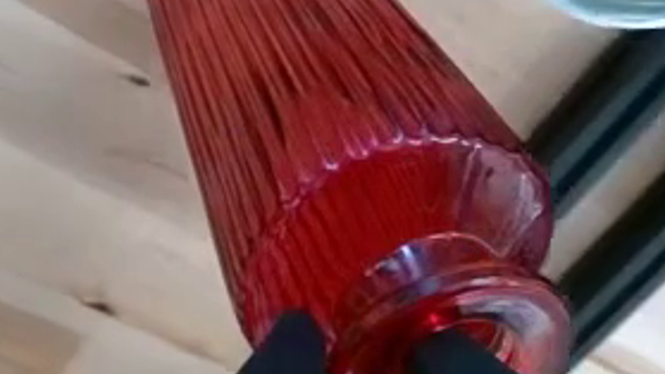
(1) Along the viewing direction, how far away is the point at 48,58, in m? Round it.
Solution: 0.23 m
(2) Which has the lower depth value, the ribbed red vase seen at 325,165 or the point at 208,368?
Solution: the ribbed red vase seen at 325,165
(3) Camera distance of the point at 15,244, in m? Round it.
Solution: 0.26 m
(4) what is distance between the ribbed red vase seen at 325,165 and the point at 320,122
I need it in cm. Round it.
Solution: 1 cm
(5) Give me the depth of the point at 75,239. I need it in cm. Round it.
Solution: 26 cm
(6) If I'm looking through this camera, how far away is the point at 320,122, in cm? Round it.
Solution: 12 cm
